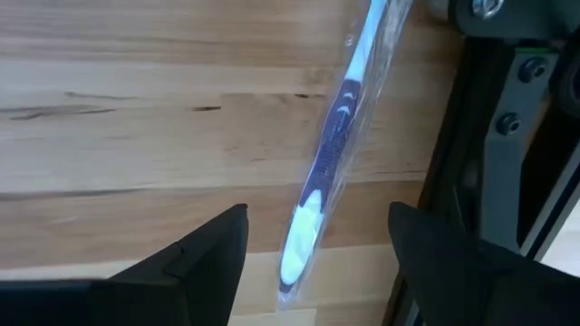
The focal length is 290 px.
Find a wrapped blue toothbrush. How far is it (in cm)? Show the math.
Position in the image: (331, 148)
Edges: (319, 142), (355, 156)
Size in the image = sqrt((355 - 319)^2 + (156 - 142)^2) = 39 px
Real size ≈ 1.9 cm
Distance = focal length * real size / size in the image = 290 * 1.9 / 39 = 14.1 cm
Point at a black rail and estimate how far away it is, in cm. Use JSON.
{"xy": [507, 136], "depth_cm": 11.1}
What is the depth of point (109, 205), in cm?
13.3
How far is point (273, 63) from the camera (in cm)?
11.5
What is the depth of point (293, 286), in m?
0.178
